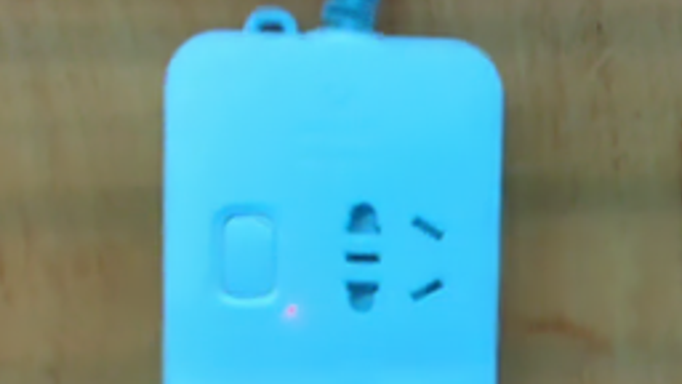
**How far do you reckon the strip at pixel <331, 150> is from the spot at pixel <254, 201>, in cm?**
2.0 cm

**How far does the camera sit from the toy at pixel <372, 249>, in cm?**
no toy in view

